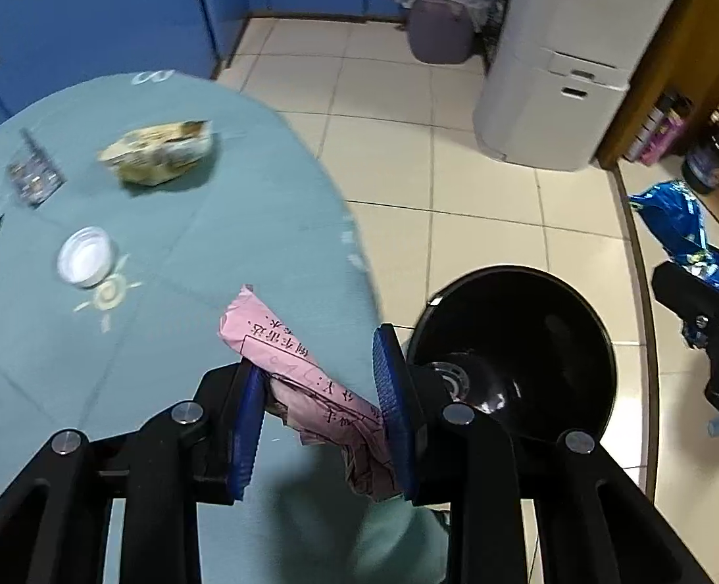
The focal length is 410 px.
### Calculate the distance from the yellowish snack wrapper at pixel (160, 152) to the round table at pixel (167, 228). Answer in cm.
4.9cm

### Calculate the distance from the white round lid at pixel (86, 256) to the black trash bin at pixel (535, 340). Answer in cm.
48.3cm

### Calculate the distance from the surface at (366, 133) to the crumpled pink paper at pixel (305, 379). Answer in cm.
104.5cm

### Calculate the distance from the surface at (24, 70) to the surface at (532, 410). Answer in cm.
92.1cm

